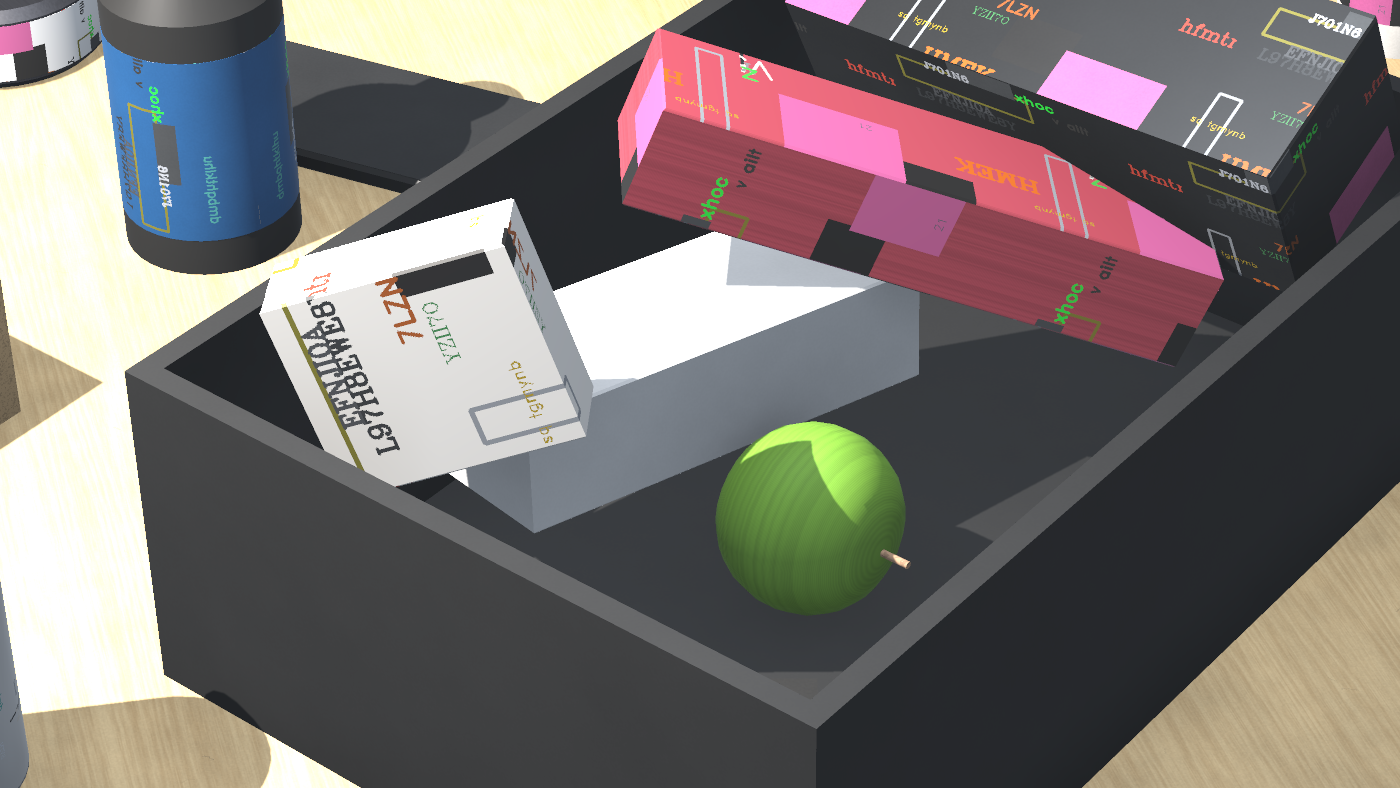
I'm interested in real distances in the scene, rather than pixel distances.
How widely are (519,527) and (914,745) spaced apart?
0.801 ft

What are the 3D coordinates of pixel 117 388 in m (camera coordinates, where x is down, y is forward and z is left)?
(-0.002, 1.270, 0.206)

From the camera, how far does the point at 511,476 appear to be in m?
1.111

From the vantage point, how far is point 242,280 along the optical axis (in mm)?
1323

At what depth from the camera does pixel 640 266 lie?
46.38 inches

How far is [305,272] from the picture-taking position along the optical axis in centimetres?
106.4

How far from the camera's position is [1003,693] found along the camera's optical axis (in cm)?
102.7

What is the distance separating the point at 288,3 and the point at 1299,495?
0.530 meters

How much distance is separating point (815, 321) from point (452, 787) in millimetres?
198

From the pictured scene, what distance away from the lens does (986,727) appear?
3.368 ft

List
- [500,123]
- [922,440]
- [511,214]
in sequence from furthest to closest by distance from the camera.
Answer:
[500,123] > [922,440] > [511,214]

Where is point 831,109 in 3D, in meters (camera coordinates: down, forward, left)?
(-0.091, 1.153, -0.042)

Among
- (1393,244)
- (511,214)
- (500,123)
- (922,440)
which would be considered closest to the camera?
(511,214)

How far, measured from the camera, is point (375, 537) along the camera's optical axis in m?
1.031

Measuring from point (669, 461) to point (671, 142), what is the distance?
10.1 cm

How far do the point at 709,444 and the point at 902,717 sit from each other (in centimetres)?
18.6

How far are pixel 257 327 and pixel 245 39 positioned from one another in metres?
0.205

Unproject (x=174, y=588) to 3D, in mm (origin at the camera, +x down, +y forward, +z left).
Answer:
(60, 1116, 163)

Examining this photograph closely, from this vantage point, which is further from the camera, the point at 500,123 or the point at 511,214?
the point at 500,123

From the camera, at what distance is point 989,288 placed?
3.806 ft

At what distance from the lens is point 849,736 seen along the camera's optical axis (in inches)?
37.76

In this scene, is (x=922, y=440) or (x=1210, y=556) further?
(x=922, y=440)
